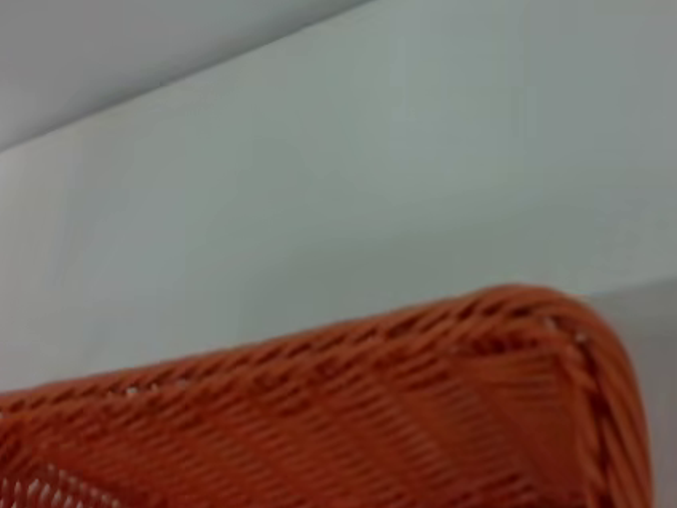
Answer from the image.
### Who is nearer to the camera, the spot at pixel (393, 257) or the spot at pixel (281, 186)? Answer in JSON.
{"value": "spot at pixel (393, 257)"}

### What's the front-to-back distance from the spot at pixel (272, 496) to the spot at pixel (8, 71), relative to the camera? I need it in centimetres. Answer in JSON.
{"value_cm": 24.2}

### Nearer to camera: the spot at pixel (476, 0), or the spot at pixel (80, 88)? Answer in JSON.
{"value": "spot at pixel (476, 0)"}

